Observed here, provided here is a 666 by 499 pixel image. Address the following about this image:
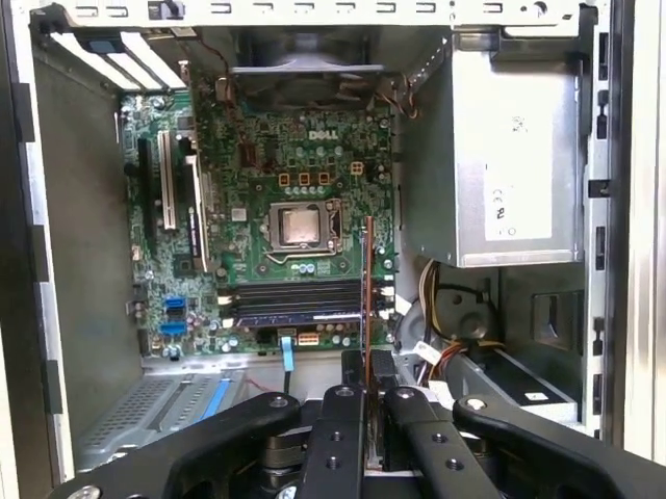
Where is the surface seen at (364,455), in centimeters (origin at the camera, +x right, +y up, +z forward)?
(0.7, -4.2, 8.6)

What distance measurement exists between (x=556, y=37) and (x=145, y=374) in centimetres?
42.7

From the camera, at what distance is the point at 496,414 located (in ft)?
0.345

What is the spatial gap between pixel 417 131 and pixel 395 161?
7.3 cm

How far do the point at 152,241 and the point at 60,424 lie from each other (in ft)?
0.592

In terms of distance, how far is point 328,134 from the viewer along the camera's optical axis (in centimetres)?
38.1

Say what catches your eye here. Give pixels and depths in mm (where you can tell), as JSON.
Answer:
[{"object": "ram", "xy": [369, 282]}, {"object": "grey power supply", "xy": [510, 156], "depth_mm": 248}, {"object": "processor socket", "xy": [303, 225], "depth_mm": 382}]

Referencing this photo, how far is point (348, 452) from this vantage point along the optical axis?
85 mm

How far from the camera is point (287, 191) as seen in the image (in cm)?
37.6

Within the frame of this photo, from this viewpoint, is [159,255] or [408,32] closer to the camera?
[408,32]

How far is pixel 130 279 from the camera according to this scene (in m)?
0.377

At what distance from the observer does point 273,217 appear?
38.0cm

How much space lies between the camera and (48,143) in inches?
10.69

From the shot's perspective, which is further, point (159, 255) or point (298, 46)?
point (159, 255)

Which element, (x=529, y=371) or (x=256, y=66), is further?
(x=529, y=371)

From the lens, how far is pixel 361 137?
38.2cm

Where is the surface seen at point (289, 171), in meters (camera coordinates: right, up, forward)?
(-0.041, 0.077, 0.382)

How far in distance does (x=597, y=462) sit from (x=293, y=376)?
35.8 cm
